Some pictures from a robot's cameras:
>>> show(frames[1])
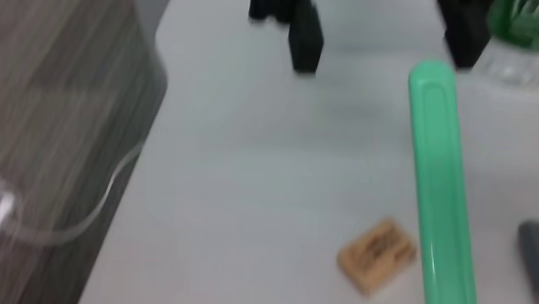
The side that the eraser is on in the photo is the right.
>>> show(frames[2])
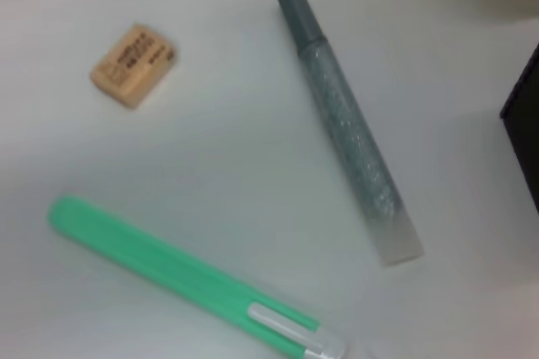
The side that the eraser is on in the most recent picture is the left.
